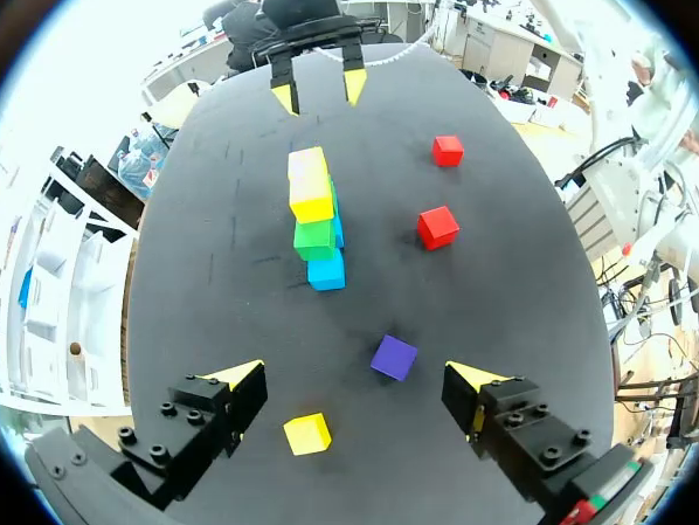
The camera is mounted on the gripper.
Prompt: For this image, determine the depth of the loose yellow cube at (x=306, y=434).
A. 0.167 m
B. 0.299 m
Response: A. 0.167 m

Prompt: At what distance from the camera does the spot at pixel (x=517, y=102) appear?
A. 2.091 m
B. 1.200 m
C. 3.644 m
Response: B. 1.200 m

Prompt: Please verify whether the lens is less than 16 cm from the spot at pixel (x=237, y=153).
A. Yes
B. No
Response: B. No

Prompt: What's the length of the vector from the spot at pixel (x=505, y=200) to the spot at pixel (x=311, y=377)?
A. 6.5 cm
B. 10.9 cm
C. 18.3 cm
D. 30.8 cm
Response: D. 30.8 cm

